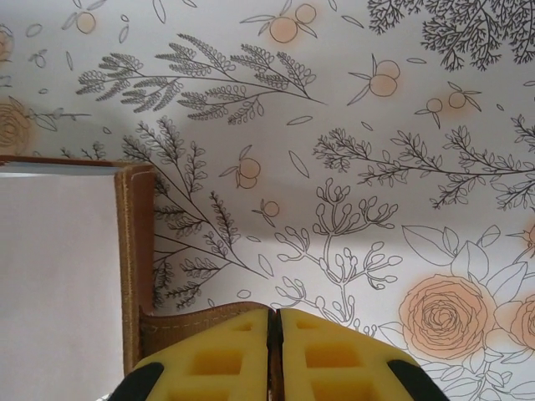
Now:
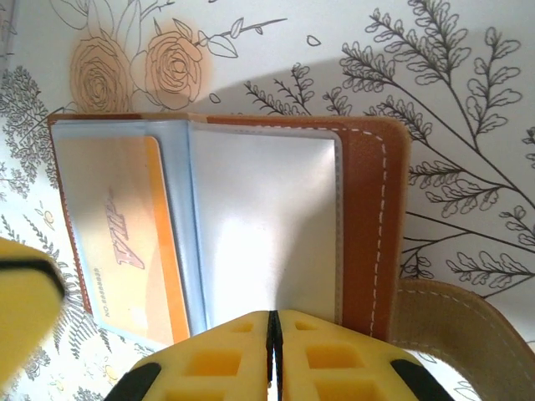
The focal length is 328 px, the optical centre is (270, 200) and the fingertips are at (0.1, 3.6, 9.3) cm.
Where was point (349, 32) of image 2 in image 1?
[126, 129]
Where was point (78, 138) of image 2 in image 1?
out of view
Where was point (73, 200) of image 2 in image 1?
out of view
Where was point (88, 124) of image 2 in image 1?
out of view
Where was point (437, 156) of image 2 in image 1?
[172, 203]
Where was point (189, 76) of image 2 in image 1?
[18, 137]
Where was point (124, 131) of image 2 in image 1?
out of view
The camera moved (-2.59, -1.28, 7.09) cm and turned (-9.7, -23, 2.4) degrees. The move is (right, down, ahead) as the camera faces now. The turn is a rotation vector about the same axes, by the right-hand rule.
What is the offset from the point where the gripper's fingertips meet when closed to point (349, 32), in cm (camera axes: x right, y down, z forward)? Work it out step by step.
In image 1: (126, 129)
Lens distortion: small
Corrected for the turn = (126, 129) rotated by (9.7, 23, -2.4) degrees = (259, 80)
Parallax in x = 259 - 349 = -90 px
Pixels from centre = 259 - 270 = -11 px
Depth = (focal length * move right - pixels from centre * move ahead) / parallax = (328 * (-2.59) - (-11) * 7.09) / (-90) = (-849.52 - (-77.99)) / (-90) = -771.53 / (-90) = 8.6 cm
Right of the camera = (x - centre x) * depth / focal length = (349 - 270) * 8.6 / 328 = 2.1 cm
Down from the camera = (y - centre y) * depth / focal length = (32 - 200) * 8.6 / 328 = -4.4 cm
From the fingertips = (right, down, depth) - fingertips = (2.1, -4.4, 8.6) - (0.1, 3.6, 9.3) = (2.0, -8.0, -0.7) cm
Is that point where the fingertips would close? no
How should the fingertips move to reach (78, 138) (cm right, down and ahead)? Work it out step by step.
In image 1: out of view, so can't triangulate
Depth by eye: about 13.5 cm
Right of the camera = (x - centre x) * depth / focal length = (78 - 270) * 13.5 / 328 = -7.9 cm
Down from the camera = (y - centre y) * depth / focal length = (138 - 200) * 13.5 / 328 = -2.6 cm
From the fingertips = (right, down, depth) - fingertips = (-7.9, -2.6, 13.5) - (0.1, 3.6, 9.3) = (-8.0, -6.2, 4.2) cm
Is that point where the fingertips would close? no
